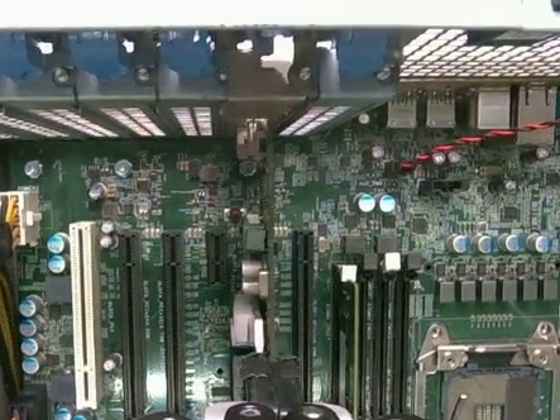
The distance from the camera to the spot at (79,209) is 22.6 cm.
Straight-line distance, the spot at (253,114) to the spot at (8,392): 18.0 cm.
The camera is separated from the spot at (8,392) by 22.3 cm.
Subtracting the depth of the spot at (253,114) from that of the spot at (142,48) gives -3.6 cm.
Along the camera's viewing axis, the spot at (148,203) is 23.0 cm out.
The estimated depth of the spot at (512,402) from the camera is 25.6 cm.
